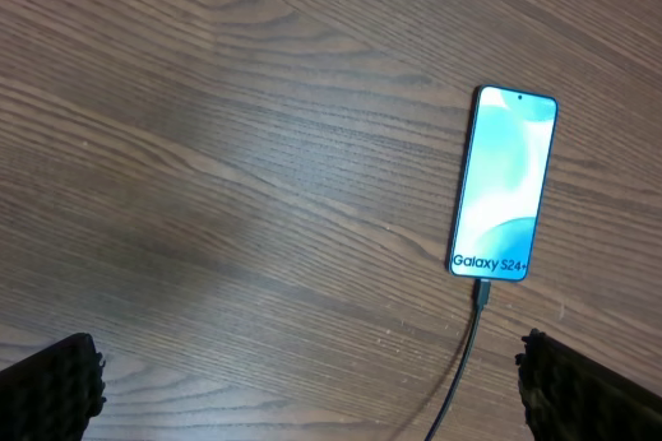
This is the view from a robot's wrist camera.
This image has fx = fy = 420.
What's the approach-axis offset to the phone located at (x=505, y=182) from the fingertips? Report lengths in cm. 24.8 cm or so.
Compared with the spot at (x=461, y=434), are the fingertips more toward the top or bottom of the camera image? The fingertips are closer to the top edge than the spot at (x=461, y=434).
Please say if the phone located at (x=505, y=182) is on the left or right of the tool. It's right for the phone located at (x=505, y=182).
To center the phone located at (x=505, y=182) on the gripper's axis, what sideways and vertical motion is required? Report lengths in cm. The gripper should go 17.1 cm to the right and 5.6 cm down.
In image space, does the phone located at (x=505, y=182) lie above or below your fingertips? In the 2D image, the phone located at (x=505, y=182) is above the fingertips.
